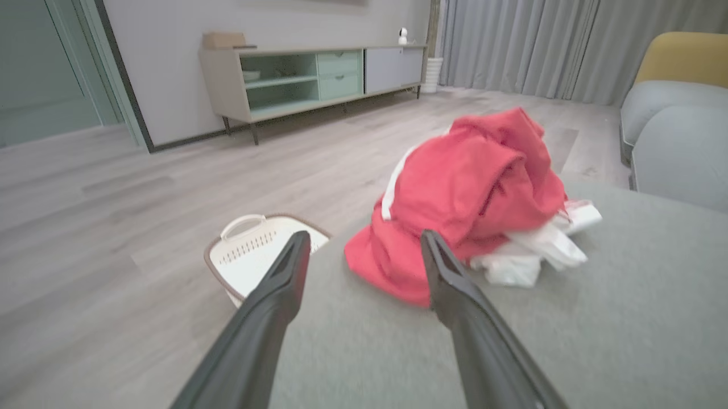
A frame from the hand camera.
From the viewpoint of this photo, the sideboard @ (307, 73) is 1.81 m away.
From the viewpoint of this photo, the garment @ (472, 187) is 0.21 m away.
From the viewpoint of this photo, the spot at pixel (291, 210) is 1.03 m away.
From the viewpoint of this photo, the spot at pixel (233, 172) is 1.32 m away.
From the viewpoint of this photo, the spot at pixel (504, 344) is 0.06 m away.
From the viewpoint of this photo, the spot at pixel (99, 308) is 0.65 m away.
